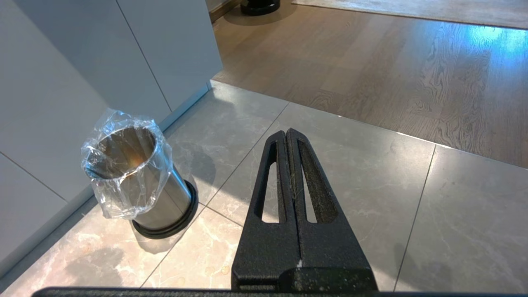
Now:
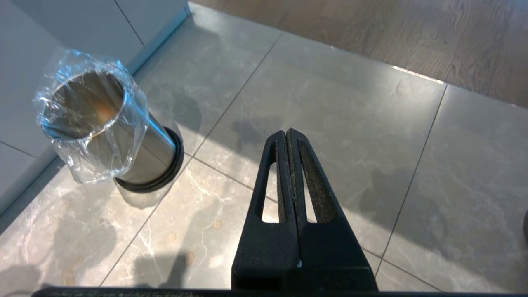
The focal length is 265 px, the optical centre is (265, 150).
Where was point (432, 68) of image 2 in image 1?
[420, 130]
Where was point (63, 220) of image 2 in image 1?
[79, 264]
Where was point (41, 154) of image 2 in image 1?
[72, 200]
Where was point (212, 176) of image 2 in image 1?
[223, 224]
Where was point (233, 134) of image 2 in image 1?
[244, 186]
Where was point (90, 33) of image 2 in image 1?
[132, 100]
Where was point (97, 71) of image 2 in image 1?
[135, 126]
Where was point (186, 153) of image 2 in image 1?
[200, 203]
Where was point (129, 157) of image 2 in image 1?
[153, 197]
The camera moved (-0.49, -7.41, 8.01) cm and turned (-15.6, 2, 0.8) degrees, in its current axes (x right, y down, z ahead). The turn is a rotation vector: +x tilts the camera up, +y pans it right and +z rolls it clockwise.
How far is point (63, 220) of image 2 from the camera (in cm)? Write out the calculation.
In image 1: (79, 264)
Lens distortion: small
Corrected for the turn = (79, 264) rotated by (15.6, -2, -0.8) degrees = (81, 190)
Parallax in y = 190 - 220 = -30 px
Pixels from centre = 190 - 150 = 40 px
Depth = (focal length * move down - pixels from centre * move ahead) / parallax = (265 * (-7.41) - 40 * 8.01) / (-30) = (-1963.65 - 320.4) / (-30) = -2284.05 / (-30) = 76.1 cm
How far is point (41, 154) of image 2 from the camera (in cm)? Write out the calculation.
In image 1: (72, 200)
Lens distortion: small
Corrected for the turn = (72, 200) rotated by (15.6, -2, -0.8) degrees = (61, 130)
Parallax in y = 130 - 154 = -24 px
Pixels from centre = 130 - 150 = -20 px
Depth = (focal length * move down - pixels from centre * move ahead) / parallax = (265 * (-7.41) - (-20) * 8.01) / (-24) = (-1963.65 - (-160.2)) / (-24) = -1803.45 / (-24) = 75.1 cm
